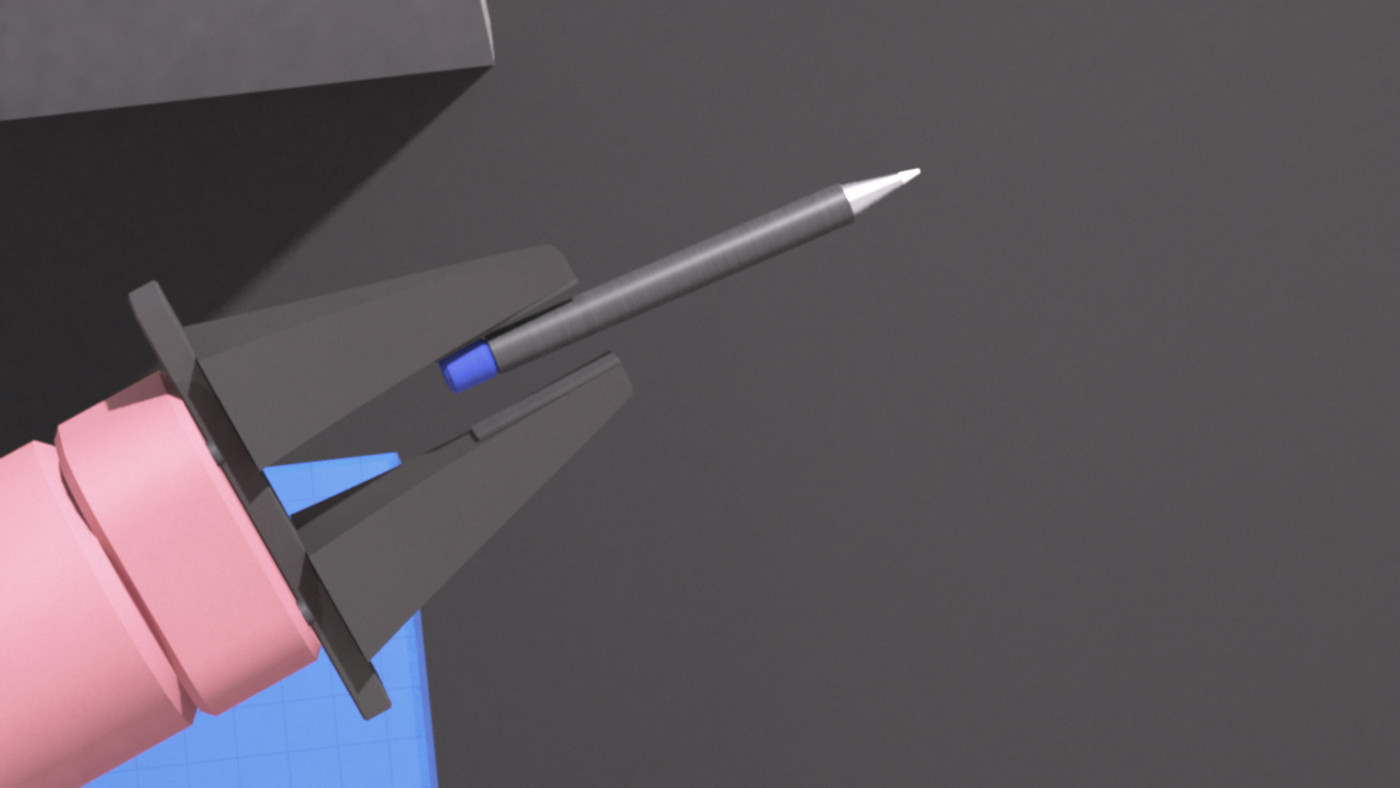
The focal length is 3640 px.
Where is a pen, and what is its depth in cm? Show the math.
Pixel: (664, 280)
Edge pixels: (443, 376), (918, 170)
Span in the image = √((918 − 443)² + (376 − 170)²) = 518 px
Physical span ≈ 9.7 cm
Depth = focal length × physical span / span in the image = 3640 × 9.7 / 518 = 68.2 cm
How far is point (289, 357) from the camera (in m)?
0.651
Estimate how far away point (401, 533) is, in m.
0.664
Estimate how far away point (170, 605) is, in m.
0.642
